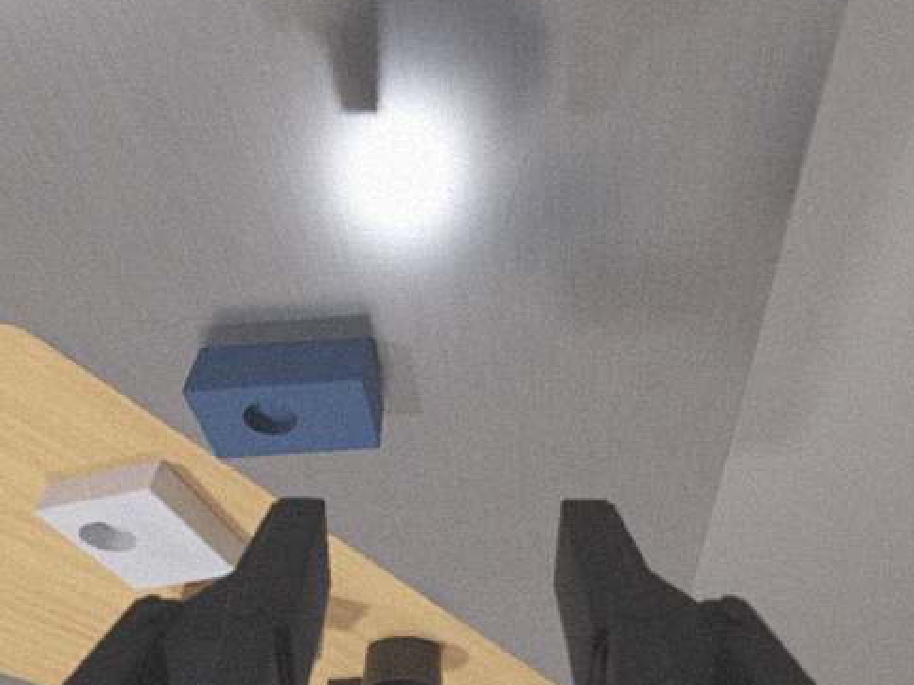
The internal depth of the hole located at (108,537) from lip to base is 1 centimeter.
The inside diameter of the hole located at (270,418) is 2 centimeters.
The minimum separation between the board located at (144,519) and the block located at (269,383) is 5 centimeters.
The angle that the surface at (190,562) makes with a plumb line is 90 deg.
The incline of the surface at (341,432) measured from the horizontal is 0 deg.
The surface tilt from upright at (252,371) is 0 deg.
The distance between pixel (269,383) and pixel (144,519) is 11 centimeters.
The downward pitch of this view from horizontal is 46 deg.
